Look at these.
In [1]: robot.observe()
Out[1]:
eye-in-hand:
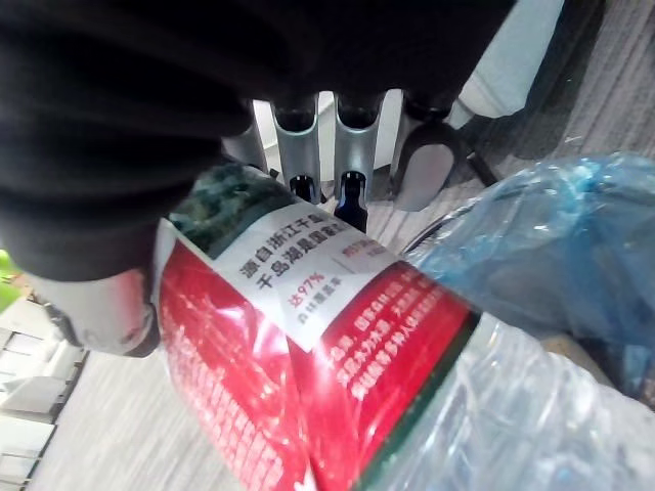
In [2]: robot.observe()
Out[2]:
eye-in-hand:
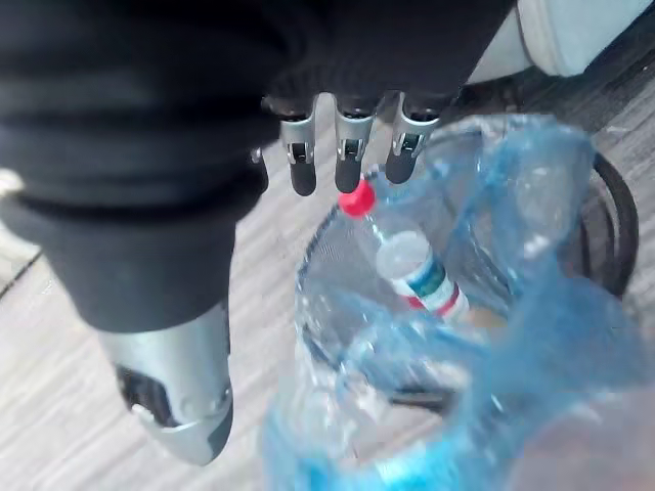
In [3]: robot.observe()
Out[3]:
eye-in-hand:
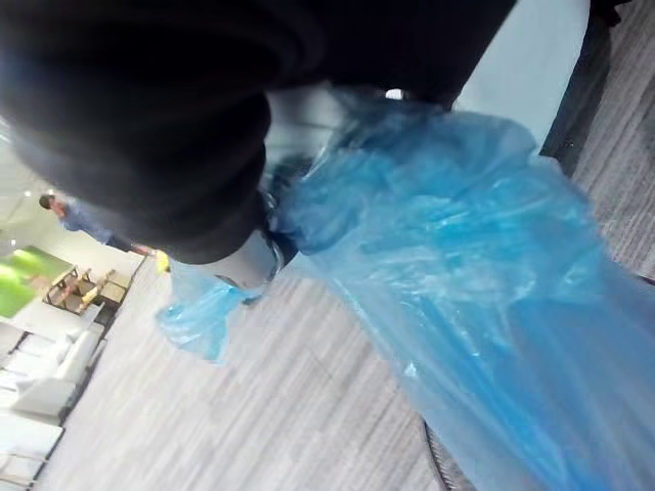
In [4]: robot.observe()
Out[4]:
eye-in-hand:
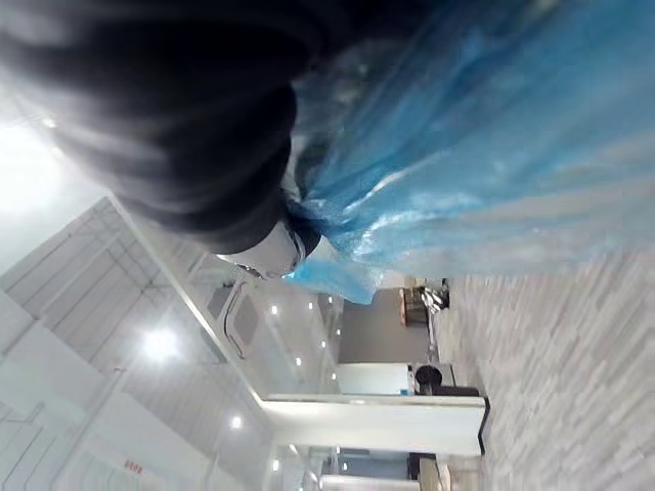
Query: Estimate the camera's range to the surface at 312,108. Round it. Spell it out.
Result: eight centimetres
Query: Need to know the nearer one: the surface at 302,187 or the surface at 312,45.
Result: the surface at 312,45
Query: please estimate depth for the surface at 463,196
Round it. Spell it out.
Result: ten centimetres
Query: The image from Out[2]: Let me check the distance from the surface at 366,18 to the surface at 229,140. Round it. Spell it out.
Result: three centimetres
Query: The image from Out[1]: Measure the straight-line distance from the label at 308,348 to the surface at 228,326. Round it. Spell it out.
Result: two centimetres
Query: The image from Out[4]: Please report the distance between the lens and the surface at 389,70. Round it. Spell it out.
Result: seven centimetres
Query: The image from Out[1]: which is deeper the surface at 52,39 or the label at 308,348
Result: the label at 308,348
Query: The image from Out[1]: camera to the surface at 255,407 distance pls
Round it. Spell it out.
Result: seven centimetres
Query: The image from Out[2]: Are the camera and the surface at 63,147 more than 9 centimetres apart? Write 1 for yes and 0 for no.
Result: 0
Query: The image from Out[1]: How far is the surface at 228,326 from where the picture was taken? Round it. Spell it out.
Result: seven centimetres
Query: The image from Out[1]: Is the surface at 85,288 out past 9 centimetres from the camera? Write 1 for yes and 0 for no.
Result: 0
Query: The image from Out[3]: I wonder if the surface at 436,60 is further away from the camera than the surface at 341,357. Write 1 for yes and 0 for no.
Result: 0
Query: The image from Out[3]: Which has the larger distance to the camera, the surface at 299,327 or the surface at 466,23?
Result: the surface at 299,327
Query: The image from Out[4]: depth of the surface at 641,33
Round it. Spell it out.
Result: eight centimetres
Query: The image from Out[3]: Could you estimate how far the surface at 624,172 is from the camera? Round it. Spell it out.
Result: fifty-two centimetres
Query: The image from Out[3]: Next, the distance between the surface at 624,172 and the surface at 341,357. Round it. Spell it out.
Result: seventy-two centimetres
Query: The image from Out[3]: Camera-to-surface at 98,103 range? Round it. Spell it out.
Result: four centimetres
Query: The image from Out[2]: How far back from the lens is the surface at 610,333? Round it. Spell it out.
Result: seventeen centimetres
